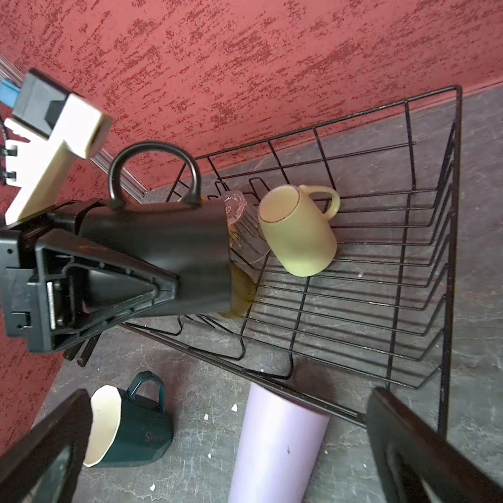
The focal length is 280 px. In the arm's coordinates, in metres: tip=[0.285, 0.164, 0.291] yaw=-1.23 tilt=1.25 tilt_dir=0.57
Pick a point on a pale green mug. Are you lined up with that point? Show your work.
Pale green mug: pixel (299, 231)
Spot straight below the gripper: (391, 476)
Error right in the image ≈ -0.005 m
Error up in the image ≈ 0.211 m
Image right, in the arm's axes = (cos(yaw), sin(yaw)) = (cos(-1.23), sin(-1.23)) = (0.334, -0.942)
Image up, in the arm's axes = (-sin(yaw), cos(yaw)) = (0.942, 0.334)
Move = error right × image right + error up × image up = -0.005 × (0.334, -0.942) + 0.211 × (0.942, 0.334) = (0.197, 0.075) m
Goal = tip + move = (0.285, 0.164) + (0.197, 0.075) = (0.482, 0.239) m
Distance to move = √(0.197² + 0.075²) = 0.211 m
Lined up (within 0.02 m)? 0.211 ≥ 0.02, so no
